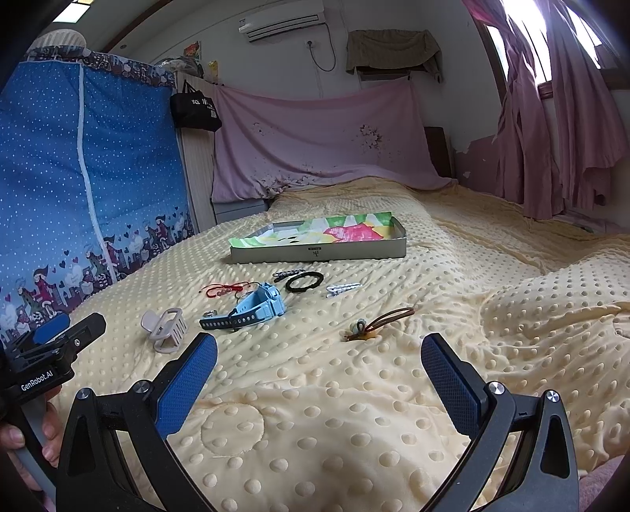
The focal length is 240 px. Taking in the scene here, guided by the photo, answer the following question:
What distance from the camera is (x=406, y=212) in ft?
2.509

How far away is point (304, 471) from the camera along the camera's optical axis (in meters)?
0.097

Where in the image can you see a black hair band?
[304, 282]

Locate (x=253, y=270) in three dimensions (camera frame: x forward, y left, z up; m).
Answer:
(0.434, 0.116, -0.009)

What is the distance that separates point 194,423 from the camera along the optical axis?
13.6cm

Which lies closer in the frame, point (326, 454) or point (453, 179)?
point (326, 454)

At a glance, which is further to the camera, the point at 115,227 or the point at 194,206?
the point at 194,206

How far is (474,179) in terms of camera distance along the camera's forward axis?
53.57 inches

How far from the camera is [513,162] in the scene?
0.747 m

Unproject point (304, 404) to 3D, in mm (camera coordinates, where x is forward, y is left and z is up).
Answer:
(148, 8, -96)

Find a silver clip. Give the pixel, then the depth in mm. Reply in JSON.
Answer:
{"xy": [343, 288], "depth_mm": 319}

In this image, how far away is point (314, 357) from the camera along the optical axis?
0.689ft

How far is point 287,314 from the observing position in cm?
28.2

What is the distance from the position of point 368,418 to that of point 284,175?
171.9 centimetres

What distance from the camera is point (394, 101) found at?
158.7 cm

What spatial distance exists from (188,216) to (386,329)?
1.447 metres

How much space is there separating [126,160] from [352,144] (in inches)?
62.55

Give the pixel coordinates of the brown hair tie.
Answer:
(380, 323)

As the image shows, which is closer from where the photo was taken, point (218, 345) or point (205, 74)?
point (218, 345)

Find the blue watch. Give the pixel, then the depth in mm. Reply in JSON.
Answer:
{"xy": [252, 309], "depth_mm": 277}

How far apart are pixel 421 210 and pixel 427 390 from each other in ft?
2.601
